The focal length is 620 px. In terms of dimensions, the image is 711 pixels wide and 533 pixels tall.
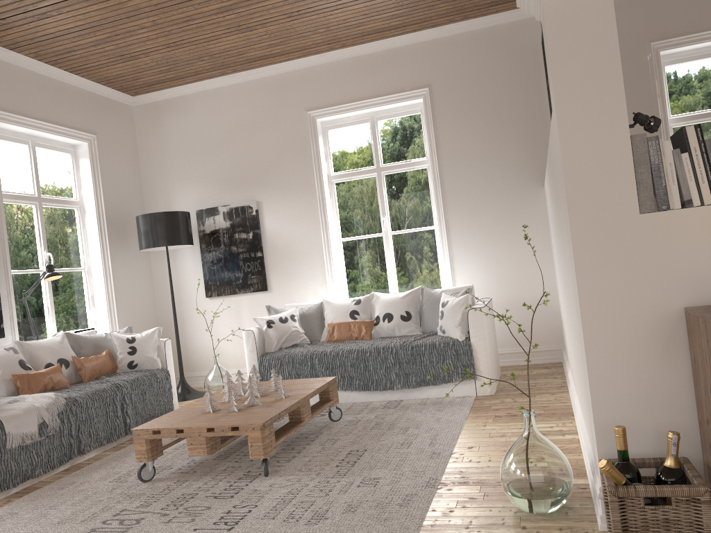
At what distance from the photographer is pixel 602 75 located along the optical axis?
213 centimetres

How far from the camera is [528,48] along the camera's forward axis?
5387 millimetres

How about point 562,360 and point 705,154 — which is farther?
point 562,360

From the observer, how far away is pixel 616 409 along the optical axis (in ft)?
7.04

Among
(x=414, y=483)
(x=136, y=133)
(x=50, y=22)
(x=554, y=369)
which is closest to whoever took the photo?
(x=414, y=483)

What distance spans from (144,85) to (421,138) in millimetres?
2810

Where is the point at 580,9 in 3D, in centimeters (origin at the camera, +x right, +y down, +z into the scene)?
(78, -90, 215)

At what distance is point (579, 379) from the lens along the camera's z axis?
115 inches

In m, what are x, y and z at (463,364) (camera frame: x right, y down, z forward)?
(0.78, 0.71, 4.44)

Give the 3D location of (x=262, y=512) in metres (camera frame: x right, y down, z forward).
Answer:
(-0.41, 1.07, 2.68)

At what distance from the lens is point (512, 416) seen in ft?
12.4

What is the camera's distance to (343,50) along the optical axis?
580cm

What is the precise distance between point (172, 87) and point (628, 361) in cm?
549

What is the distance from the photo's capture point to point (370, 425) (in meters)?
3.97

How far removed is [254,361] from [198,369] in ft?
5.58

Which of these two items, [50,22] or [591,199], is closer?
[591,199]

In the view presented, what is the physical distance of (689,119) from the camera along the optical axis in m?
5.20

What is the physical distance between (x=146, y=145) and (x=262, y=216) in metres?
1.54

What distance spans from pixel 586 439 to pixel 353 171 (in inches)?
153

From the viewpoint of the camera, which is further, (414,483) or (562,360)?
(562,360)

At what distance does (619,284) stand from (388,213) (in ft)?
12.9

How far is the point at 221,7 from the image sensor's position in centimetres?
464

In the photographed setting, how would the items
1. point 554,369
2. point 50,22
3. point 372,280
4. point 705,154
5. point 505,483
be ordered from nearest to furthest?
point 705,154
point 505,483
point 50,22
point 554,369
point 372,280
